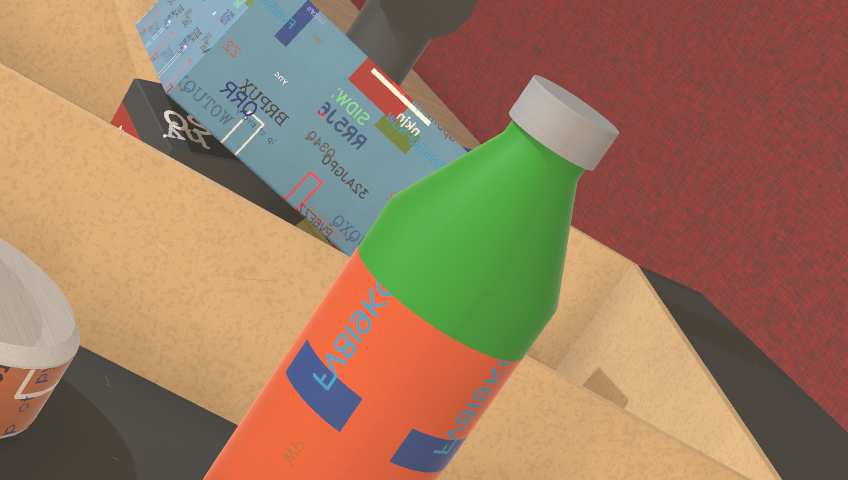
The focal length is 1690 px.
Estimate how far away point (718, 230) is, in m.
4.037
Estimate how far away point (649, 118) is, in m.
4.371
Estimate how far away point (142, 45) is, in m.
0.820
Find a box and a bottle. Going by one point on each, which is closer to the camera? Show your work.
Box: at (296, 106), depth ≈ 61.5 cm
Bottle: at (429, 309), depth ≈ 47.9 cm
Comparison: 47.9 < 61.5
Closer: bottle
